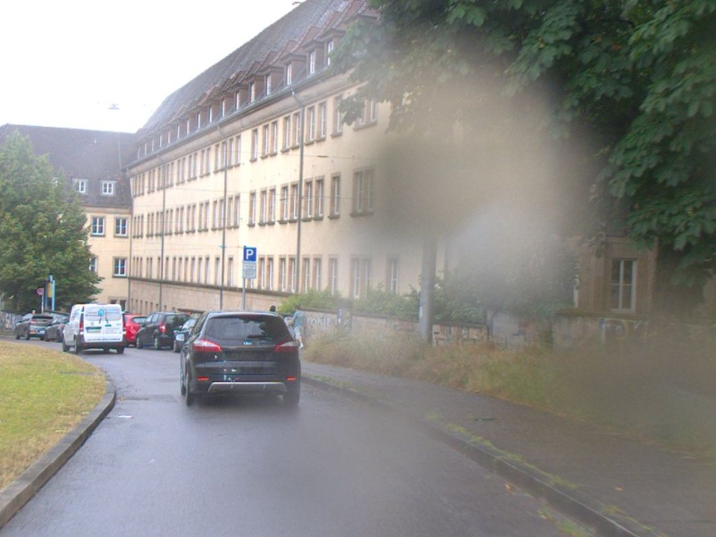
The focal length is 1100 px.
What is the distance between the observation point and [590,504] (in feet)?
26.2

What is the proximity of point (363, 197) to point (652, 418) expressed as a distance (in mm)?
39212

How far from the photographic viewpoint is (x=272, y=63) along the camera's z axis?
68.7m

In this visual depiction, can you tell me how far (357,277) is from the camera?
52.0 meters

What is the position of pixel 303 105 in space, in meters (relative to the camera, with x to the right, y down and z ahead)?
(-2.93, -8.35, 59.11)

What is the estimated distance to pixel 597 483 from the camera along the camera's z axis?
8752 mm

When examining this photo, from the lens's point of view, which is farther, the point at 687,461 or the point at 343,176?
the point at 343,176

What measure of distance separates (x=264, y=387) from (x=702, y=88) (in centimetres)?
748

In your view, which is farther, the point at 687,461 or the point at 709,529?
the point at 687,461

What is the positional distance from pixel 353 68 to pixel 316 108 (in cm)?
4106

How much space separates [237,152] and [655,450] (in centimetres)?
6348

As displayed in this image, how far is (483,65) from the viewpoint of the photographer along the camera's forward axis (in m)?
17.7

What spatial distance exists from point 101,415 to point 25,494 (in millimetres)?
6212

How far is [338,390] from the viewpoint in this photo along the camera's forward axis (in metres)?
20.3

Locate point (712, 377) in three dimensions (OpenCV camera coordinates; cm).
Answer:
(445, 131, 1393)

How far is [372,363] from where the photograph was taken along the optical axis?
85.5ft

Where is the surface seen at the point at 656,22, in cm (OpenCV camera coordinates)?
(345, -272, 1293)

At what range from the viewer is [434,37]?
54.2 ft

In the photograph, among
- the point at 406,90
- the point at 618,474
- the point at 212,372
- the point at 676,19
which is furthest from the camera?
the point at 406,90

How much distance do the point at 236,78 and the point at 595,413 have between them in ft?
225

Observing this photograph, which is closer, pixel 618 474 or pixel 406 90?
pixel 618 474

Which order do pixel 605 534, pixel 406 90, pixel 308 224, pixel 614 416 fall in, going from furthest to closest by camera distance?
1. pixel 308 224
2. pixel 406 90
3. pixel 614 416
4. pixel 605 534

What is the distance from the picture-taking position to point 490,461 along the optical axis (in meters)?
10.9
